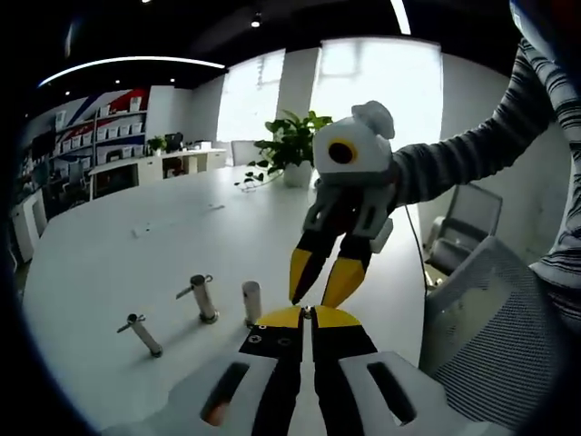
(1) Can you tell if the spot at pixel [264, 60] is closer to the camera than the spot at pixel [246, 223]?
Options: Yes | No
Solution: No
(2) 400 centimeters: is the spot at pixel [445, 114] farther than that from the camera?
Options: No | Yes
Solution: No
(3) How far away from the viewer does the spot at pixel [441, 238] sit?
Options: 231 centimeters | 124 centimeters
Solution: 124 centimeters
(4) Is it the spot at pixel [454, 301] or the spot at pixel [320, 79] that's farther from the camera?
Options: the spot at pixel [454, 301] | the spot at pixel [320, 79]
Solution: the spot at pixel [320, 79]
(5) Work out how far the spot at pixel [194, 95] is from the camera's viewpoint.
Options: 705 centimeters | 392 centimeters
Solution: 392 centimeters
(6) What distance is there between the spot at pixel [445, 114] and the spot at pixel [246, 223]?
Options: 257 centimeters | 532 centimeters
Solution: 257 centimeters
(7) Taking depth into account, what's the distance between the spot at pixel [320, 79] and the spot at pixel [441, 238]?
Options: 134 centimeters | 262 centimeters | 1001 centimeters | 512 centimeters
Solution: 262 centimeters
